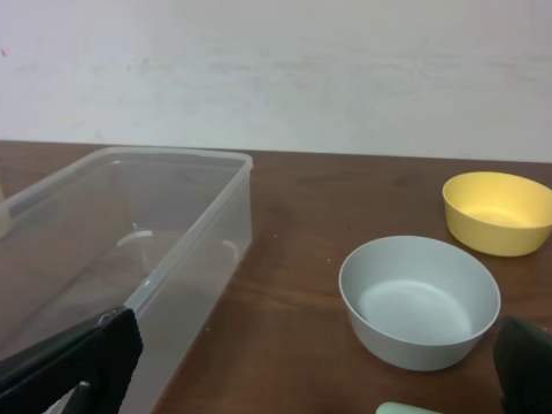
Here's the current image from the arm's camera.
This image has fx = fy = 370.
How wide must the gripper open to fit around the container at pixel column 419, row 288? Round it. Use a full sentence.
From the image, the width of the container at pixel column 419, row 288 is estimated at 12 cm.
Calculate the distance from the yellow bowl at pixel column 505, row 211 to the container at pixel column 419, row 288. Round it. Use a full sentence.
Taking depth into account, the yellow bowl at pixel column 505, row 211 and the container at pixel column 419, row 288 are 18 cm apart.
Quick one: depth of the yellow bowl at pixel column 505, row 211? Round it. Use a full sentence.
The z-distance from the camera to the yellow bowl at pixel column 505, row 211 is 44 cm.
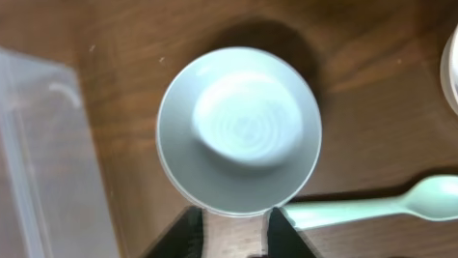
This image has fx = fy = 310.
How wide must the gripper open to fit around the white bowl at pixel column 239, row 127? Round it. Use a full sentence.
From the image, the width of the white bowl at pixel column 239, row 127 is estimated at 13 cm.
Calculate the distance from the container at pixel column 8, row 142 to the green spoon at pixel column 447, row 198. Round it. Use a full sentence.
Taking depth into account, the container at pixel column 8, row 142 and the green spoon at pixel column 447, row 198 are 31 cm apart.
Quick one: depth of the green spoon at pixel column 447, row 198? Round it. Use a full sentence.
The z-distance from the camera to the green spoon at pixel column 447, row 198 is 23 cm.
